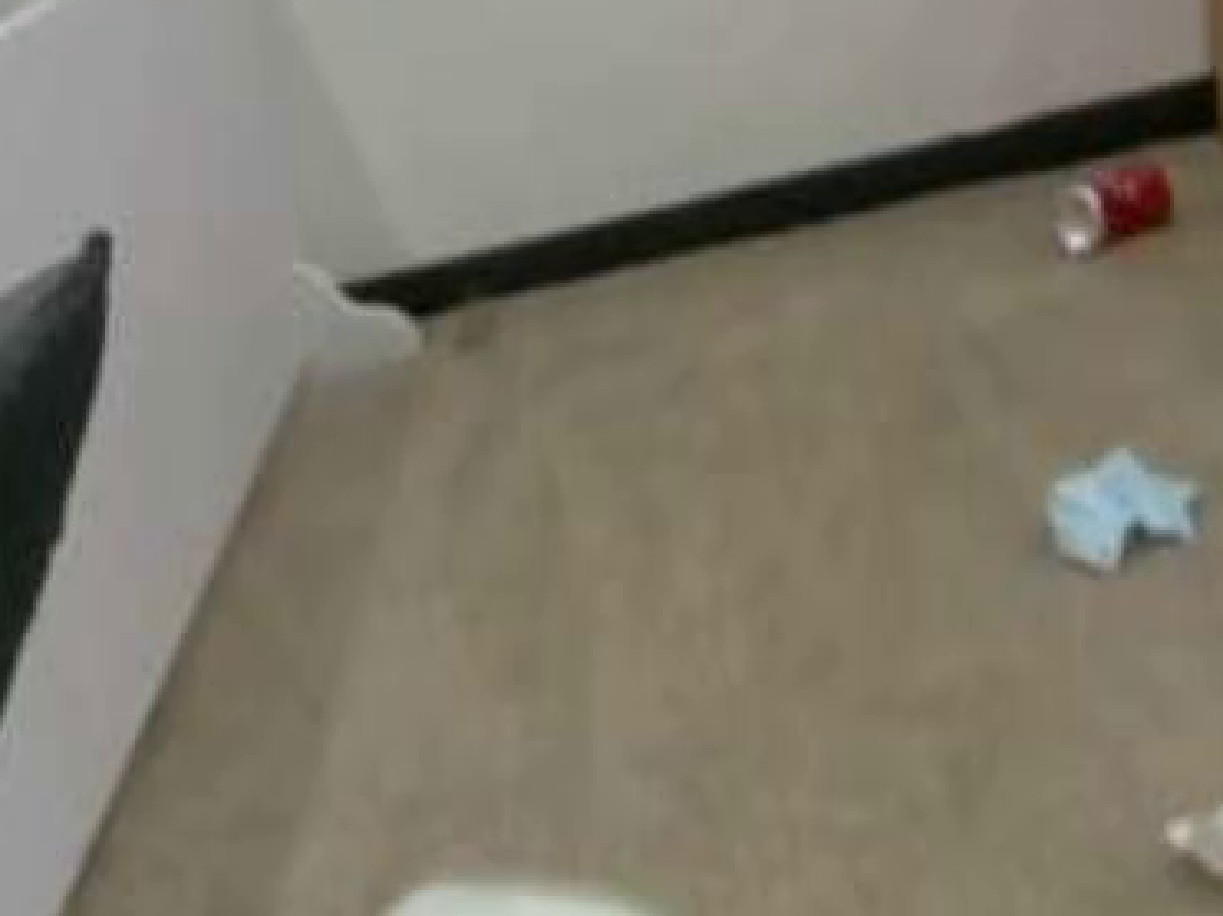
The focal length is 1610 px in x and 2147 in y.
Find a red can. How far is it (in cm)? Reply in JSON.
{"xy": [1122, 205], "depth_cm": 161.8}
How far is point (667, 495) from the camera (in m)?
1.368
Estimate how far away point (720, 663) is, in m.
1.129
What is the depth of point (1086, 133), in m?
1.851
